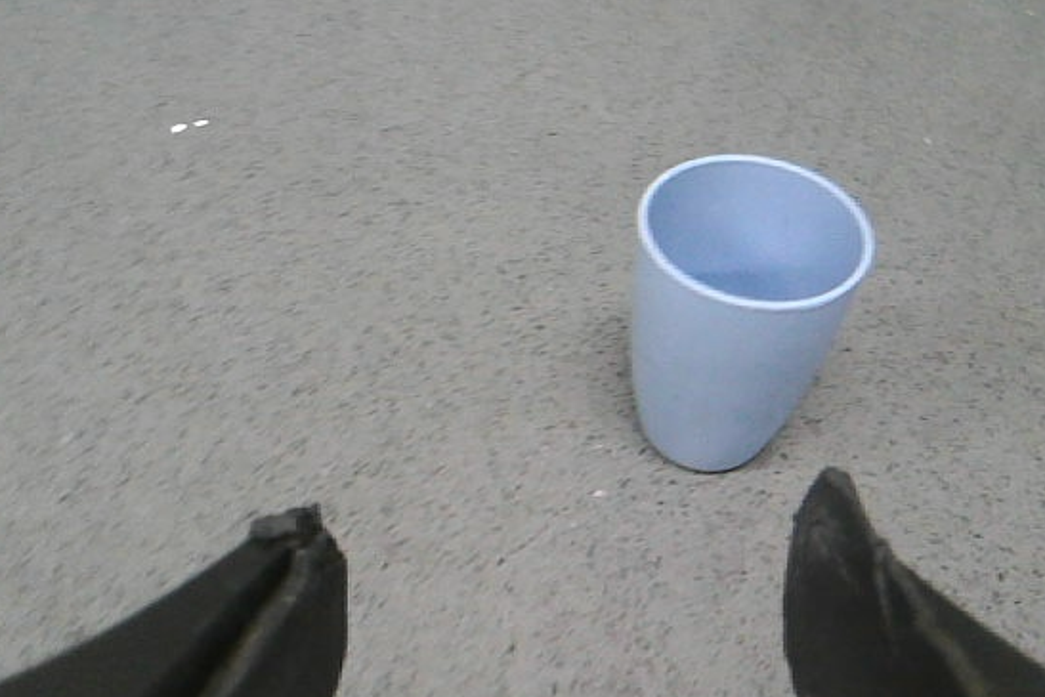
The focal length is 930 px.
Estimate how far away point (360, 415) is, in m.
0.382
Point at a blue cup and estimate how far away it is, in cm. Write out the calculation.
Location: (759, 249)
Opposite edges: (741, 465), (761, 157)
Size in pixels = √((761 − 741)² + (465 − 157)²) = 309 px
True size ≈ 11.8 cm
Distance from the camera = focal length × true size / size in pixels = 930 × 11.8 / 309 = 35.5 cm
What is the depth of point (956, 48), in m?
0.620
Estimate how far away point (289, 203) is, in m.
0.468
